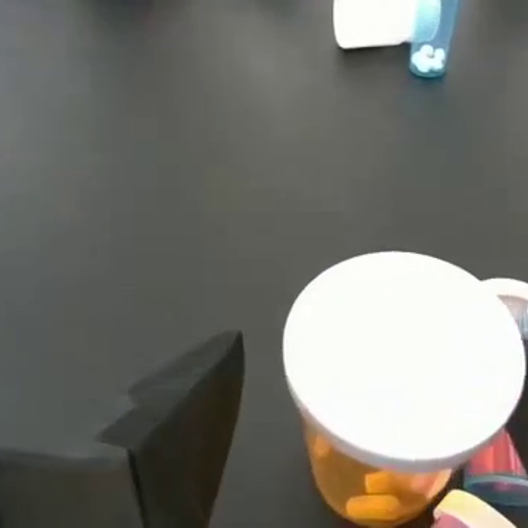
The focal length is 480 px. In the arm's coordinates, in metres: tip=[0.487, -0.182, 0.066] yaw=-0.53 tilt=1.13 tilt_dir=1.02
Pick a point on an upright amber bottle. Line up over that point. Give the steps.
Upright amber bottle: at (405, 387)
Where the gripper would land: (369, 351)
Offset right in the picture ≈ 0.003 m
Offset up in the picture ≈ -0.020 m
Picture right, in the arm's axes = (cos(yaw), sin(yaw)) = (cos(-0.53), sin(-0.53)) = (0.863, -0.506)
Picture up, in the arm's axes = (-sin(yaw), cos(yaw)) = (0.506, 0.863)
Move = offset right · picture right + offset up · picture up = 0.003 · (0.863, -0.506) + (-0.020) · (0.506, 0.863) = (-0.008, -0.019) m
Target = tip + move = (0.487, -0.182) + (-0.008, -0.019) = (0.479, -0.201) m
Distance to move = √((-0.008)² + (-0.019)²) = 0.021 m
Lined up before moving (within 0.02 m)? 0.021 ≥ 0.02, so no
